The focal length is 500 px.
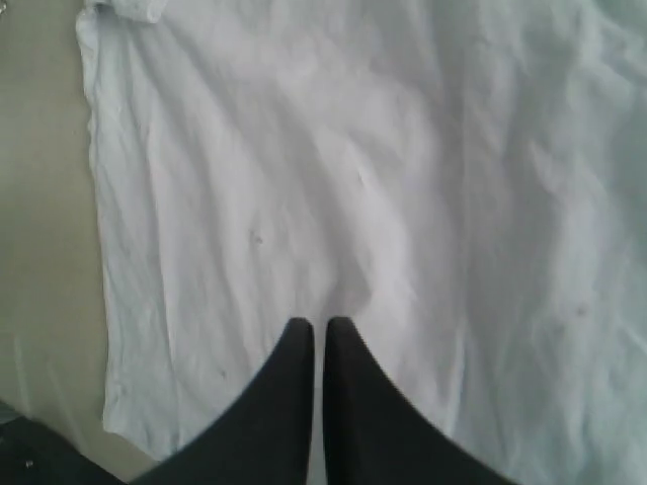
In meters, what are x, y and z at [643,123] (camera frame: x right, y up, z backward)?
(0.114, 0.043, -0.179)

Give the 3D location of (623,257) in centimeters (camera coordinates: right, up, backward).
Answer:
(11.5, -0.6, -19.4)

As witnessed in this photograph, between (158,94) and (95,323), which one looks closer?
(158,94)

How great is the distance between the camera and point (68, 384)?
0.498 meters

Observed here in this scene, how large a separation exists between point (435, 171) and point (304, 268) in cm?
9.9

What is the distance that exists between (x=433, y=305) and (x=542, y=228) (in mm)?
64

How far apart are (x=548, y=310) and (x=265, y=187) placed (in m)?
0.168

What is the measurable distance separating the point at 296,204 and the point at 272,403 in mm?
214

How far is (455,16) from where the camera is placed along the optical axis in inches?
8.48

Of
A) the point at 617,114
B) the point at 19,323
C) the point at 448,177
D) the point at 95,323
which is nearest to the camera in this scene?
the point at 617,114

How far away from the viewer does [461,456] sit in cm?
6.8

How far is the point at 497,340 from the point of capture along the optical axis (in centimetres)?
22.7

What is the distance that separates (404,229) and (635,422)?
122mm

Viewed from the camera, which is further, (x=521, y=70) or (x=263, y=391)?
(x=521, y=70)

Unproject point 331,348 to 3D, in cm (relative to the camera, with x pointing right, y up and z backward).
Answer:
(0.2, -2.1, -10.1)

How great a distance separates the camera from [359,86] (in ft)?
0.823

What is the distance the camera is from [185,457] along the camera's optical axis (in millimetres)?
65

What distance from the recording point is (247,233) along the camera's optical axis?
0.316 meters

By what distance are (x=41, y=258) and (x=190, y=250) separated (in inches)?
9.64

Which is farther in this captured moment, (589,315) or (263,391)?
(589,315)

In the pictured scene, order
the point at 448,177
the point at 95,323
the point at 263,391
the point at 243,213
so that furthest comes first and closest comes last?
the point at 95,323
the point at 243,213
the point at 448,177
the point at 263,391

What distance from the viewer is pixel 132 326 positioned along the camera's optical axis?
1.361 ft

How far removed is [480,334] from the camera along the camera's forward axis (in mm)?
232
